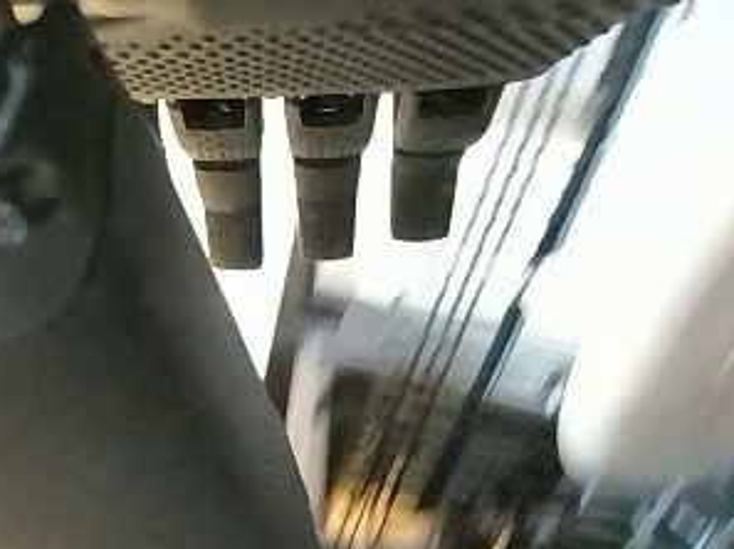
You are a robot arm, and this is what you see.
Determine whether the surface at (189, 399) is positioned farther from the camera than the surface at (371, 90). (yes/no)
no
What's the camera depth reading for the surface at (233, 389)? (Unit: cm) Reply in plain English.
Around 6.4cm.
Give me the direct distance from the surface at (233, 389) to the surface at (189, 399). (Unit: cm) Reply in plain English.
The distance is about 0.6cm.
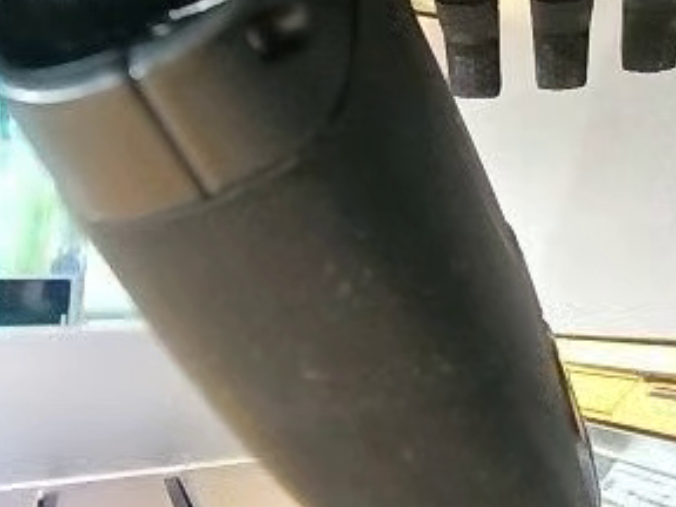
Determine whether the surface at (296, 491) is positioned farther from the camera than the surface at (341, 245). (yes/no)
yes
What's the camera depth reading for the surface at (400, 38)? (Unit: cm) Reply in plain English.
Around 5.9cm.
Give me the direct distance from the surface at (388, 261) to the surface at (137, 278). (Unit: cm) Reply in plain English.
The distance is about 2.2cm.
